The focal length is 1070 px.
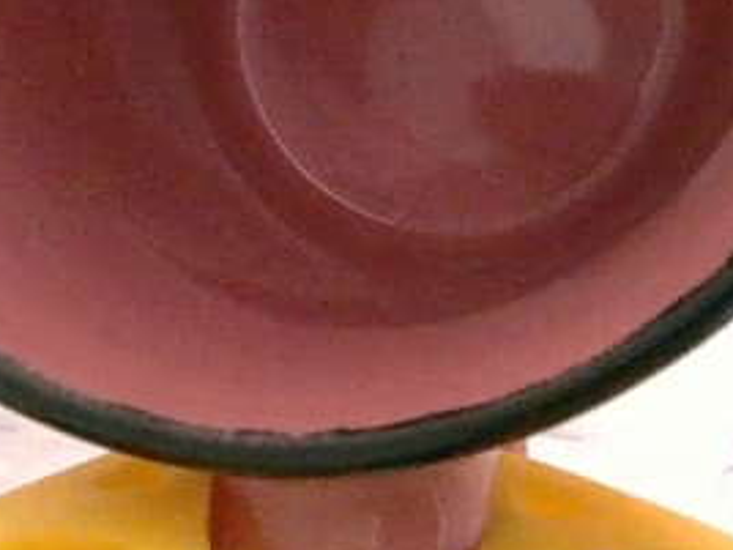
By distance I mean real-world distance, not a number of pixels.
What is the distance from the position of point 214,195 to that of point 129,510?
0.130 ft

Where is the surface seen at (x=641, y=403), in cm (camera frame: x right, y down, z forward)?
(9.5, 4.4, 37.8)

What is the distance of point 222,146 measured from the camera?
0.12 m

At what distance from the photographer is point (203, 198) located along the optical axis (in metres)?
0.11

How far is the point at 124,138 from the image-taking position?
0.10 metres

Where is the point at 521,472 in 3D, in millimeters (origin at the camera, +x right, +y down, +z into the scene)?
(12, 15, 85)

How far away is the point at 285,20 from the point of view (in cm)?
12.8

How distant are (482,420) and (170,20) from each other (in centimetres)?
7.4

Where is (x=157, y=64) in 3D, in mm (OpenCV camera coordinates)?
(-22, -22, 112)

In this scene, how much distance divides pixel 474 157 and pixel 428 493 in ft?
0.20

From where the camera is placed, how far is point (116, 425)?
60 millimetres

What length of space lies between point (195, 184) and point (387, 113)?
0.101 ft

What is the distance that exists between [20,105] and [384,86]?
5.1cm

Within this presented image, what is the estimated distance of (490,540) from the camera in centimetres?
7.5

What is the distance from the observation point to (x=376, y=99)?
5.06 inches

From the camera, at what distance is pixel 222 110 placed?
121 millimetres

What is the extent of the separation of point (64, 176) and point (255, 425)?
0.04 metres

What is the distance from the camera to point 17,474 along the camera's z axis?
0.28m
